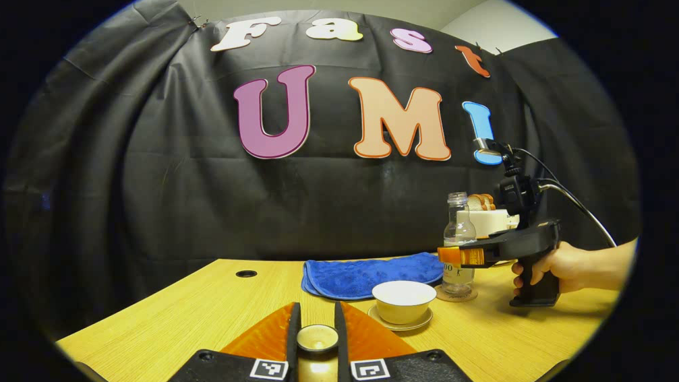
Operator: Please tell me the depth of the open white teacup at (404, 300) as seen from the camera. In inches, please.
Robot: 8.4 in
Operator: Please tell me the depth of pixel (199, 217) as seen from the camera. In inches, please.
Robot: 20.7 in
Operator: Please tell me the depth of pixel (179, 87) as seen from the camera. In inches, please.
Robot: 19.5 in
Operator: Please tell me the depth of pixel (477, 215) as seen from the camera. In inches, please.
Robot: 19.8 in
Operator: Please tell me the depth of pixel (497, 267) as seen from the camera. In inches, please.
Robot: 16.3 in
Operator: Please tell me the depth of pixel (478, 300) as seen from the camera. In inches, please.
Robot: 10.3 in
